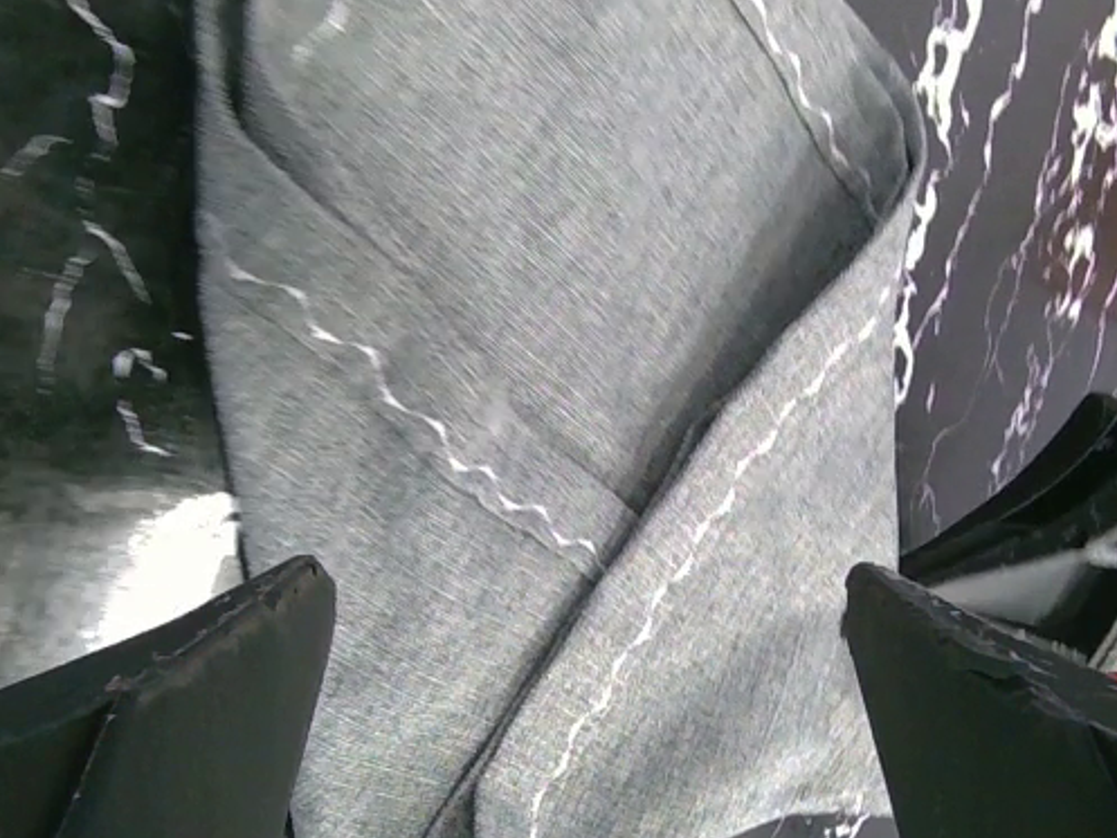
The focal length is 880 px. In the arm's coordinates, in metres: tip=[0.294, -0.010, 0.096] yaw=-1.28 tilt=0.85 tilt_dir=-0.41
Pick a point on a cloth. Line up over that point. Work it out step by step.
Cloth: at (554, 189)
Spot straight below the gripper: (401, 477)
Offset right in the picture ~ 0.045 m
Offset up in the picture ~ 0.068 m
Picture right, in the arm's axes = (cos(yaw), sin(yaw)) = (cos(-1.28), sin(-1.28)) = (0.287, -0.958)
Picture up, in the arm's axes = (-sin(yaw), cos(yaw)) = (0.958, 0.287)
Move = offset right * picture right + offset up * picture up = 0.045 * (0.287, -0.958) + 0.068 * (0.958, 0.287) = (0.078, -0.024) m
New position = tip + move = (0.294, -0.010) + (0.078, -0.024) = (0.372, -0.034) m
Length of the move = sqrt(0.078**2 + (-0.024)**2) = 0.082 m
Lined up already (within 0.02 m)? 0.082 >= 0.02, so no
